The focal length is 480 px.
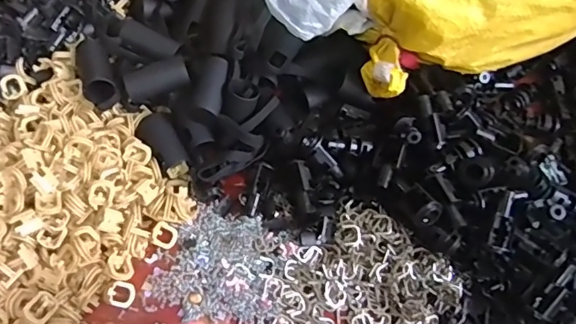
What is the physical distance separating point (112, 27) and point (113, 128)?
0.115m

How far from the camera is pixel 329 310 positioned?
437 millimetres

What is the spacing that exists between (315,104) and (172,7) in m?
0.190

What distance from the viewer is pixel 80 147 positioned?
433 millimetres

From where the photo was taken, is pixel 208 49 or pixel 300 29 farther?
pixel 208 49

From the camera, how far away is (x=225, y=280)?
431 mm

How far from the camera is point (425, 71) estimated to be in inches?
19.32

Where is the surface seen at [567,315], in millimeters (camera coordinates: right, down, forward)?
(239, 133, 431)

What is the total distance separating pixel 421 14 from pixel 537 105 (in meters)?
0.221

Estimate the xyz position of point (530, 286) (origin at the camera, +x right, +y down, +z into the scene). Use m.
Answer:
(0.211, 0.110, 0.438)

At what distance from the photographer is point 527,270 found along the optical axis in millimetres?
443

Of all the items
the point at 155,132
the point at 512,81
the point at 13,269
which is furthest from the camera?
the point at 512,81

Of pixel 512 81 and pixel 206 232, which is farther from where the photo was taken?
pixel 512 81

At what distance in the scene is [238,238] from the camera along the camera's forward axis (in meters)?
0.449

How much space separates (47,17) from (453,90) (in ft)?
1.356

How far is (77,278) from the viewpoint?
1.363ft

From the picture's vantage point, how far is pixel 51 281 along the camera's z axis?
388 millimetres

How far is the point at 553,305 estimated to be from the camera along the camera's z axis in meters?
0.419

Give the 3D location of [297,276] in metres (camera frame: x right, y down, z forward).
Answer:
(0.008, 0.106, 0.443)

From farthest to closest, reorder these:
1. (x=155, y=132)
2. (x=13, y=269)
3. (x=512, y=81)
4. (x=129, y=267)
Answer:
1. (x=512, y=81)
2. (x=155, y=132)
3. (x=129, y=267)
4. (x=13, y=269)

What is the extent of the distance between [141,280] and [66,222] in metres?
0.085

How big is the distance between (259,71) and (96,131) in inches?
6.93
